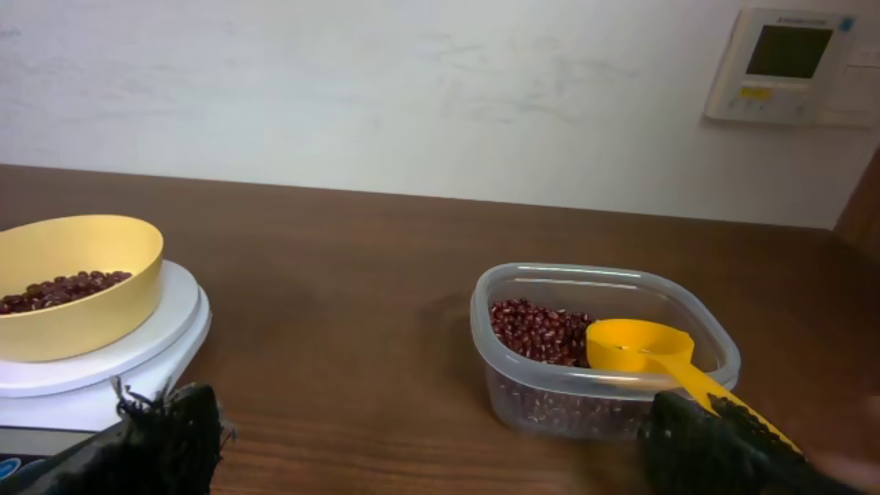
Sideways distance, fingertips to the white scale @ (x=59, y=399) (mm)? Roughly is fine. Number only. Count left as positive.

225

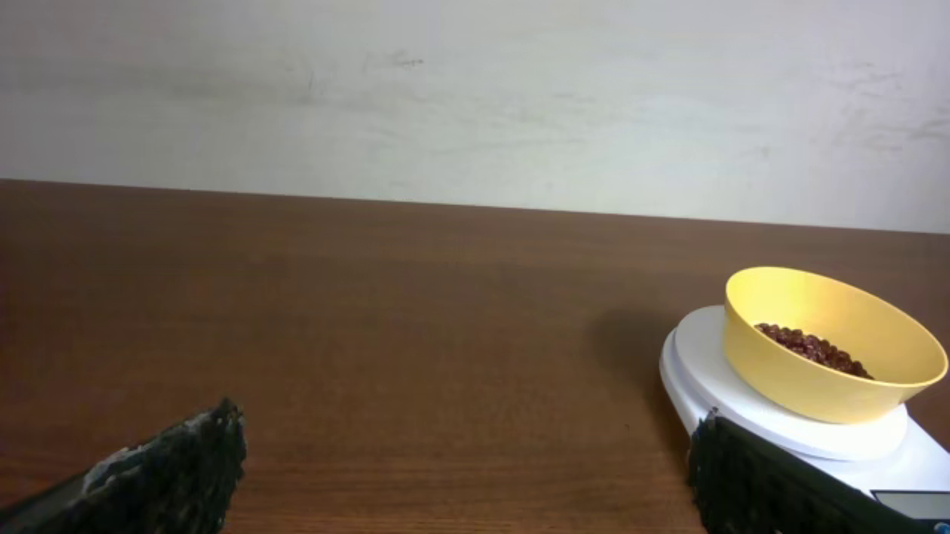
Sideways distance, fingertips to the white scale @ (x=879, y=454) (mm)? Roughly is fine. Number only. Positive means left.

-237

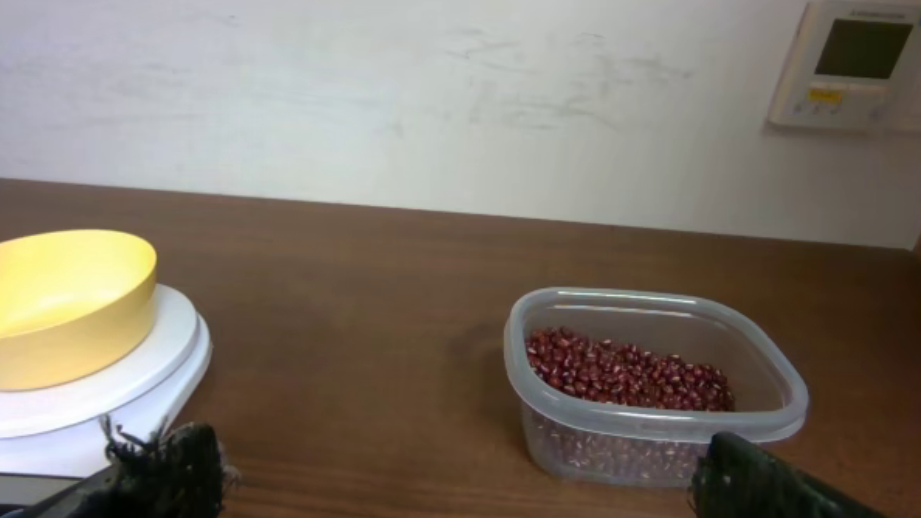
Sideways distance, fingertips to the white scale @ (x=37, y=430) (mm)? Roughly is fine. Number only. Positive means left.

225

